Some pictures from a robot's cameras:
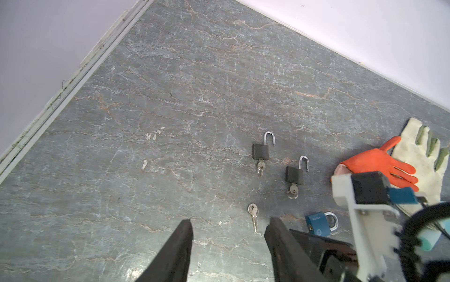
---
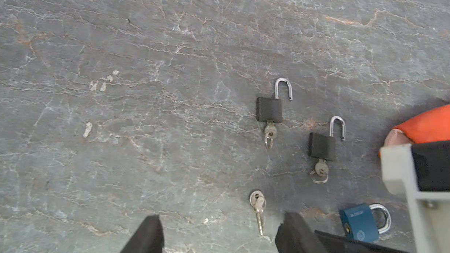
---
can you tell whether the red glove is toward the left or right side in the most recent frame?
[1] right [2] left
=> 1
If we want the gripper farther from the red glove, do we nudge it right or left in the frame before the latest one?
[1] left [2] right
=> 1
